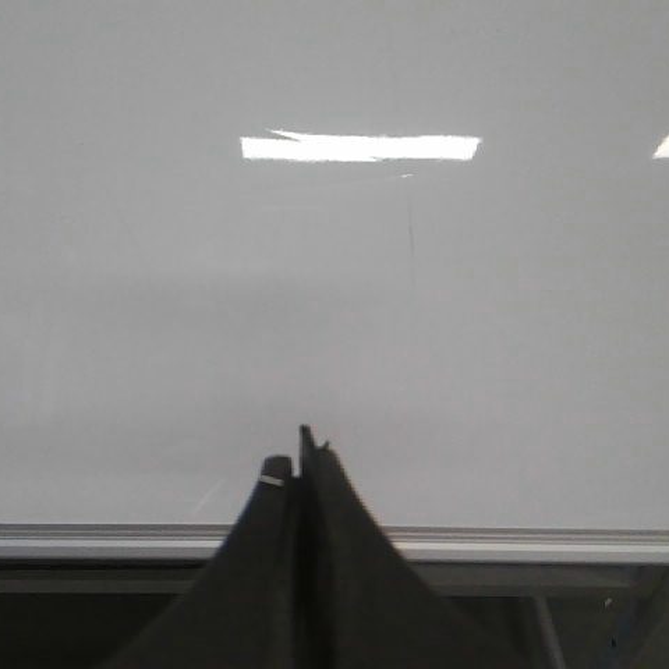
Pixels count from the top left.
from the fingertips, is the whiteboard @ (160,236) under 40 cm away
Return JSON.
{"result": true}
